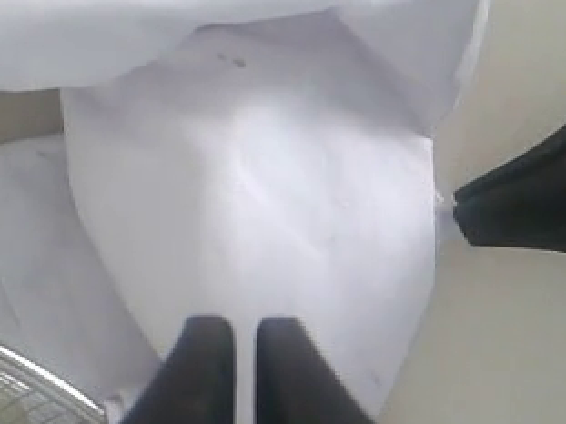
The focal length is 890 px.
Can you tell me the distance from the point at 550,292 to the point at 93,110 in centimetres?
21.4

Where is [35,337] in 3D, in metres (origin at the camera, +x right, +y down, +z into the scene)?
(-0.091, 0.046, 0.328)

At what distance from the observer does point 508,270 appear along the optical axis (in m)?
0.396

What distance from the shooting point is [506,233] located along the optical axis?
35.3 cm

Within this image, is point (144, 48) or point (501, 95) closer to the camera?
point (144, 48)

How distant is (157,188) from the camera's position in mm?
327

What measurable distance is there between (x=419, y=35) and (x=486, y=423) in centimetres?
16.7

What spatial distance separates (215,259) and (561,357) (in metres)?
0.176

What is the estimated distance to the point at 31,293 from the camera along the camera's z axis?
1.078ft

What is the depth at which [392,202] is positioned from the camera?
1.210 ft

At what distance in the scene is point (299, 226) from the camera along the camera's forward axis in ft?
1.108

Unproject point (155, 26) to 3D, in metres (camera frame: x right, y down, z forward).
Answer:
(-0.042, -0.062, 0.296)

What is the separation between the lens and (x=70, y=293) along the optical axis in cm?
33.3

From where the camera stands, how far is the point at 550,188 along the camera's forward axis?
32.9 centimetres

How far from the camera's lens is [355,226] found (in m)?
0.360

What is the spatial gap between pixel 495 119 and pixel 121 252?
0.178m

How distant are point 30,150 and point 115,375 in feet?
0.297

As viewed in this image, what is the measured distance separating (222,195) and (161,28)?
0.063m

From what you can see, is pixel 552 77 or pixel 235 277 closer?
pixel 235 277

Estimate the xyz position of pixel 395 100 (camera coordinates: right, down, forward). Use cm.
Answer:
(4.7, -4.6, 37.5)

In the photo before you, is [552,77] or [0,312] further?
[552,77]
